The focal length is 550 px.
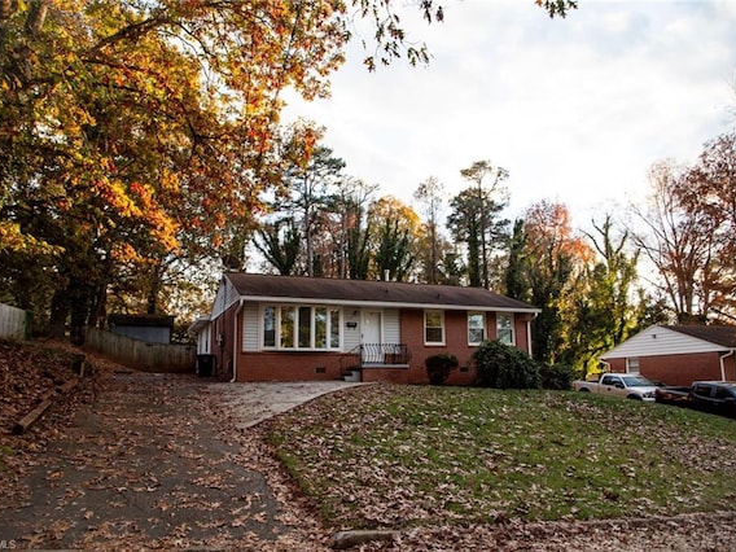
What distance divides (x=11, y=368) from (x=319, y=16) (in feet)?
36.3

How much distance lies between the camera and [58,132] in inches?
435

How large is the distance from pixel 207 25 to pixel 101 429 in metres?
8.46

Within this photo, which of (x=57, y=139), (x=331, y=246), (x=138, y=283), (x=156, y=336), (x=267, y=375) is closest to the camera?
(x=57, y=139)

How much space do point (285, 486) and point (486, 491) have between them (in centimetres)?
311

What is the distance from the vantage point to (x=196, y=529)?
21.7 feet

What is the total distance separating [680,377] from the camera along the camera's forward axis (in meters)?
30.1

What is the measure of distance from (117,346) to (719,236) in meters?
35.9

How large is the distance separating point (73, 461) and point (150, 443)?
1.61 metres

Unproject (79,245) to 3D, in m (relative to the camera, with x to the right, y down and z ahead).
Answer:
(-8.73, -0.92, 16.78)

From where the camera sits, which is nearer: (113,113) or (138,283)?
(113,113)

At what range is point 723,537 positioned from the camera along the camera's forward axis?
806 cm

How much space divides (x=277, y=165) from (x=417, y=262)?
36.0 m

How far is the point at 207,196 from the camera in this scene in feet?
40.7

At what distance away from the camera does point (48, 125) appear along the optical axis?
10.8m

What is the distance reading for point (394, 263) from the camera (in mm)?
36635

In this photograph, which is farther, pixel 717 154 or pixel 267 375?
pixel 717 154

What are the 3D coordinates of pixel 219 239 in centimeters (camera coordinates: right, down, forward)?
(-353, -88, 1316)

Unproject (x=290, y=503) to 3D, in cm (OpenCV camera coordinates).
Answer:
(-107, 316, 766)

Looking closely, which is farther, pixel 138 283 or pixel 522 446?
pixel 138 283

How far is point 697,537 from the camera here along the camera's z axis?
26.1ft

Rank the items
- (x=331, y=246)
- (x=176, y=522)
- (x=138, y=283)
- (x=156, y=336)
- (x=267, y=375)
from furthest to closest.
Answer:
1. (x=331, y=246)
2. (x=156, y=336)
3. (x=138, y=283)
4. (x=267, y=375)
5. (x=176, y=522)

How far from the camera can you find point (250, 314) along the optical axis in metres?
21.1
